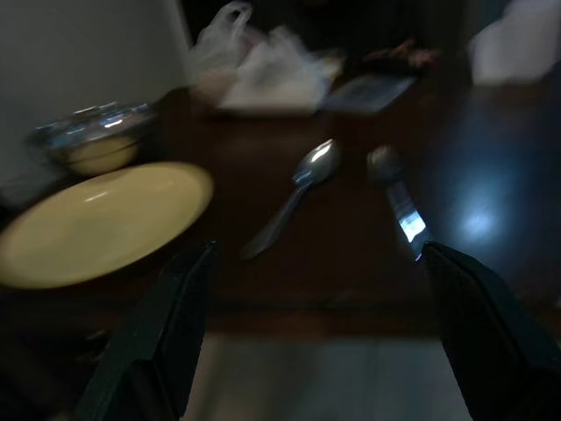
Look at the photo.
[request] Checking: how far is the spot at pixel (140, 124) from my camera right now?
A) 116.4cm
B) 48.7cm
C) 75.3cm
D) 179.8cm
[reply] B) 48.7cm
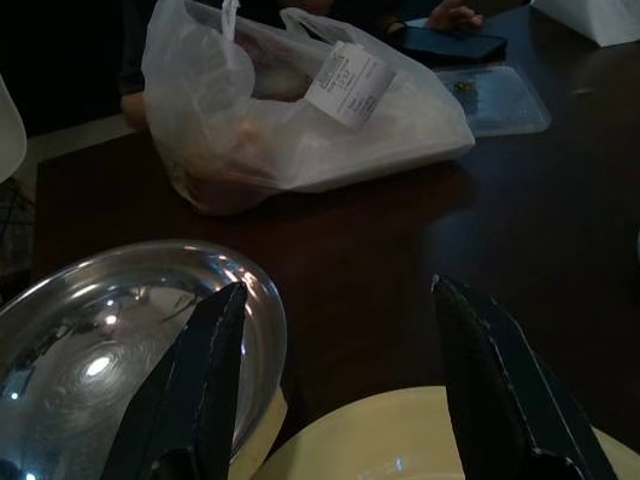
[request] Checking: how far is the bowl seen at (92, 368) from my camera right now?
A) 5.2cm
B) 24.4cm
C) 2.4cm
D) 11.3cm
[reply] B) 24.4cm
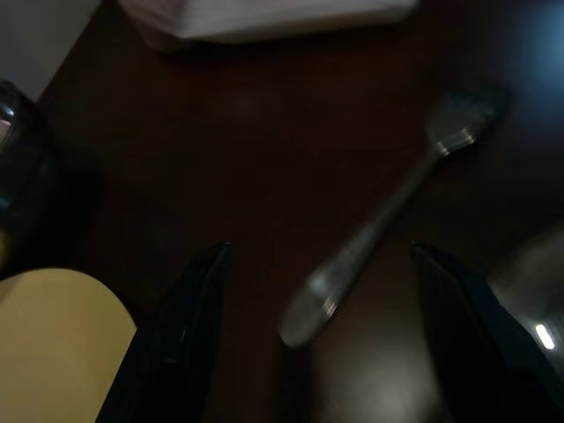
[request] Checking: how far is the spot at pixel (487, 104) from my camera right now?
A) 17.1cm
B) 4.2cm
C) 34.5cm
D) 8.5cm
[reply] A) 17.1cm
